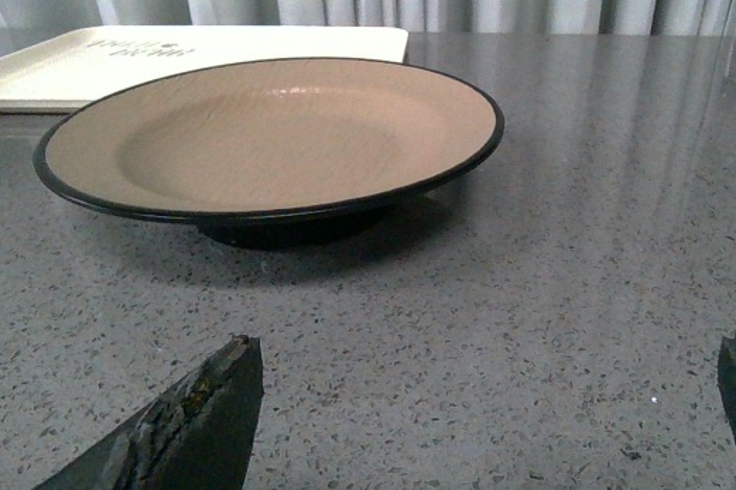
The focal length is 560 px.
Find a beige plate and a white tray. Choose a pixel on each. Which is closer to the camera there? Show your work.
Beige plate: pixel (274, 134), depth: about 34.1 cm
White tray: pixel (62, 74), depth: about 54.5 cm
Compare the depths: 34.1 < 54.5
Answer: beige plate
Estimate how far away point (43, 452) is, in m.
0.170
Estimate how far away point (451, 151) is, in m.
0.262
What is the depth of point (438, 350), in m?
0.208
